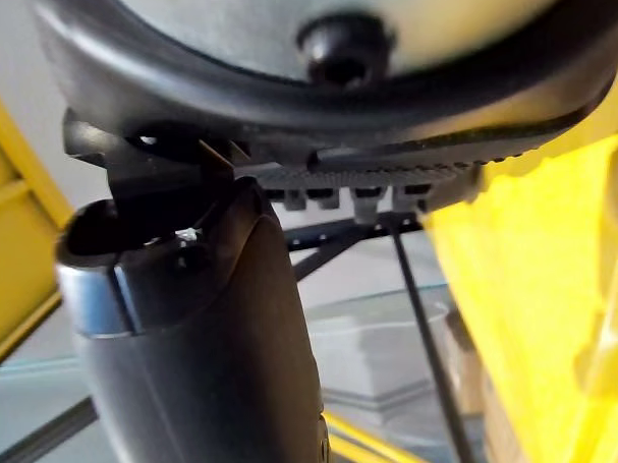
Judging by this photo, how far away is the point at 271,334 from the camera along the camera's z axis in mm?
68

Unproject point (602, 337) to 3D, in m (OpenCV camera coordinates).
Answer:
(0.117, 0.042, 0.120)

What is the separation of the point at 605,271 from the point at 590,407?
69mm

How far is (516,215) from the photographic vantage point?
0.169m

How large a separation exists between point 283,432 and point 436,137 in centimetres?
7.0

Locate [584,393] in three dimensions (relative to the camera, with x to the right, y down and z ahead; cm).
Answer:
(12.5, 7.3, 13.6)

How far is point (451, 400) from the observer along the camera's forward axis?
266 mm

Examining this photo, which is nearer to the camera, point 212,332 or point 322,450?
point 212,332

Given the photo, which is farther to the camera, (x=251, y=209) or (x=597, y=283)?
(x=597, y=283)

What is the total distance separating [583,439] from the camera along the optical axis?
0.468ft

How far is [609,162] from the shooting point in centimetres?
10.2

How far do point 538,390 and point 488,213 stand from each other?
0.110m

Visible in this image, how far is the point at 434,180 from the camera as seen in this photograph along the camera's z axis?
83mm

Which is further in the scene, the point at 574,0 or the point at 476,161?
the point at 476,161

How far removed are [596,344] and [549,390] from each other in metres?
0.061

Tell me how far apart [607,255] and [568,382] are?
3.04 inches

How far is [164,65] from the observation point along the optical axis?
49 millimetres

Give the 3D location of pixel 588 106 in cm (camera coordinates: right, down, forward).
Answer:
(5.5, -2.4, 5.9)

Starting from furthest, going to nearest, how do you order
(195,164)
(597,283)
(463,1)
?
(597,283) → (195,164) → (463,1)

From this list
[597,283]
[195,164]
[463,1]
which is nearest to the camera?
[463,1]

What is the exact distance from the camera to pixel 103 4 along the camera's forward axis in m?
0.046

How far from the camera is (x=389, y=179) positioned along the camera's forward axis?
82 mm

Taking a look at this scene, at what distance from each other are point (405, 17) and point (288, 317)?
6.4 centimetres
